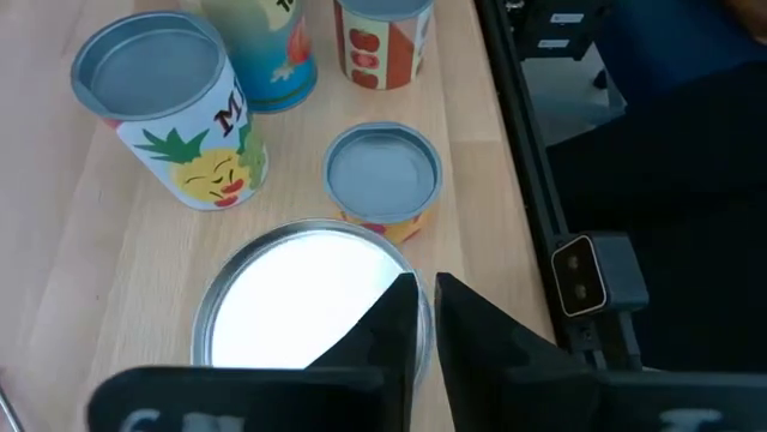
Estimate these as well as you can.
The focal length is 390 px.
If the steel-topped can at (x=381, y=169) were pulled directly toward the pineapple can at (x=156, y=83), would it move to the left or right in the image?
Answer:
left
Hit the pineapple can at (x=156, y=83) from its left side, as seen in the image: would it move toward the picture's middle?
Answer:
yes
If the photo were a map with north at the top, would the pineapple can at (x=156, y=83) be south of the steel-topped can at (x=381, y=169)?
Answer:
no
